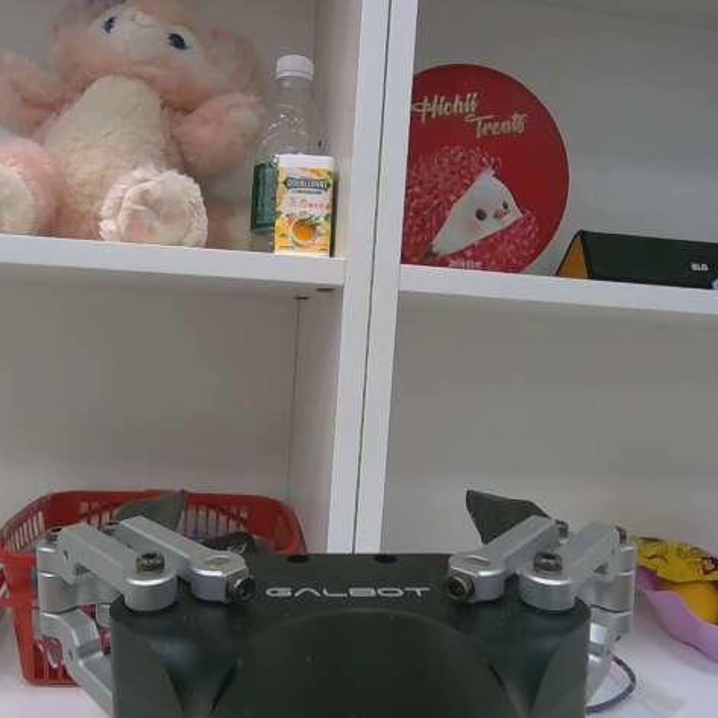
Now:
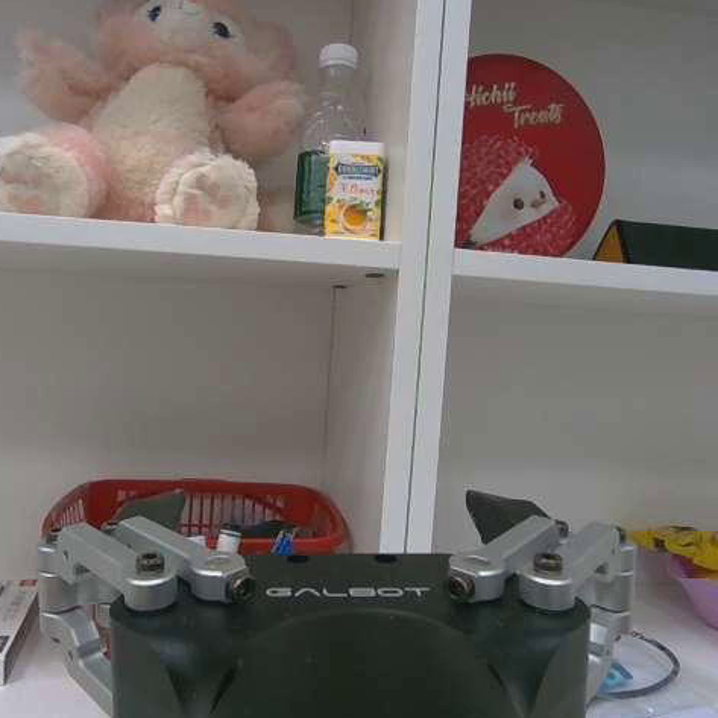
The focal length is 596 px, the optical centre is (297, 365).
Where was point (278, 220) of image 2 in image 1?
[235, 232]
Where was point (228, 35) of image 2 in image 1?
[184, 47]
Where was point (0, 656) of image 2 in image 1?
out of view
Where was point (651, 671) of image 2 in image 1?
[607, 687]
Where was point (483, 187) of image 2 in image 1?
[445, 198]
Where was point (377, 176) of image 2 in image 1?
[326, 190]
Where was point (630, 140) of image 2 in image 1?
[598, 149]
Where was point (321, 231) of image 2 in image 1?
[271, 245]
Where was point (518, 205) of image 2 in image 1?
[480, 216]
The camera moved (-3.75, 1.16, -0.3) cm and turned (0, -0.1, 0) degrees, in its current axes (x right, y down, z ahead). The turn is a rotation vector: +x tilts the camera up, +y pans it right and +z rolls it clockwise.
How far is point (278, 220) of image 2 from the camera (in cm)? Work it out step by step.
Match in image 1: (235, 232)
Lens distortion: small
With the camera's turn undone = (235, 232) rotated by (0, 0.1, 0) degrees = (236, 232)
Disparity in x = 236 - 278 = -42 px
Pixels from centre = 236 - 297 = -61 px
Depth = (focal length × move right - pixels from centre × move ahead) / disparity = (596 × (-3.75) - (-61) × (-0.3)) / (-42) = (-2235 - 18.3) / (-42) = -2253.3 / (-42) = 53.7 cm
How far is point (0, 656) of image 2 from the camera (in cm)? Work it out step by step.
Match in image 1: out of view, so can't triangulate
Depth ≈ 44.9 cm
